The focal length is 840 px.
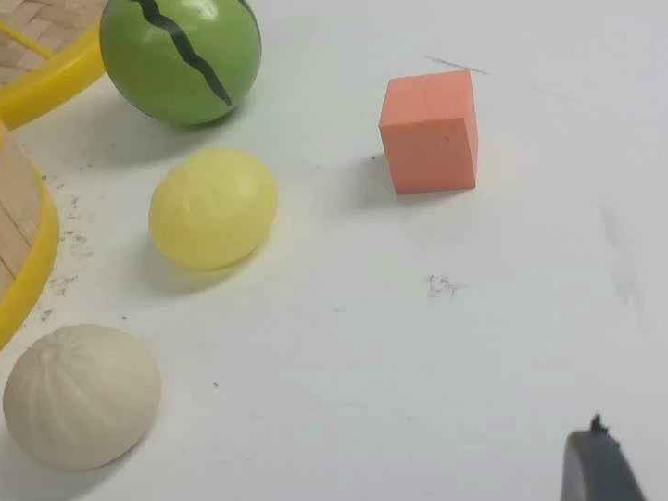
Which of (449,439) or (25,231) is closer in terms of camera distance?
(449,439)

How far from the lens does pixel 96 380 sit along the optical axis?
274 millimetres

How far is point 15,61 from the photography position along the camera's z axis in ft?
1.592

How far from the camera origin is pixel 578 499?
0.092 m

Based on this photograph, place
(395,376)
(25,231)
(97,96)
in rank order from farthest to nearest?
(97,96)
(25,231)
(395,376)

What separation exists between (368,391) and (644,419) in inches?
3.47

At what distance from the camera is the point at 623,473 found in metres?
0.096

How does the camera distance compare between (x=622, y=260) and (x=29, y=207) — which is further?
(x=29, y=207)

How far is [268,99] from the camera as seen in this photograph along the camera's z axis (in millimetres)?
439

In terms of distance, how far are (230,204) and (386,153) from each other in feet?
0.215

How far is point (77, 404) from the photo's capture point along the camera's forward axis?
0.271 m

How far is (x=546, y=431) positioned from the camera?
250mm

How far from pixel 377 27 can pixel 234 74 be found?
0.100 m

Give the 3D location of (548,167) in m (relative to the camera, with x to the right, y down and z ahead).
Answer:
(0.086, -0.034, 0.339)

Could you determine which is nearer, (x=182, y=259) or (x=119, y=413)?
(x=119, y=413)

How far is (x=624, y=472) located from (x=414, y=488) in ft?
0.518

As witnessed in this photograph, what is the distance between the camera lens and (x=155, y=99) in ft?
1.315

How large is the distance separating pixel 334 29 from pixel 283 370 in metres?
0.243

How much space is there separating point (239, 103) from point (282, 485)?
220 millimetres

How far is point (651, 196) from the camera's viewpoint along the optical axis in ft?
1.018

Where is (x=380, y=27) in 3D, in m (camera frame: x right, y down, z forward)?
(0.025, -0.121, 0.462)

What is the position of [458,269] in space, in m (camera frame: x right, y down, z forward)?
(0.046, 0.007, 0.311)

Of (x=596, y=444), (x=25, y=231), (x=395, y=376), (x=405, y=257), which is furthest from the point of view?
(x=25, y=231)
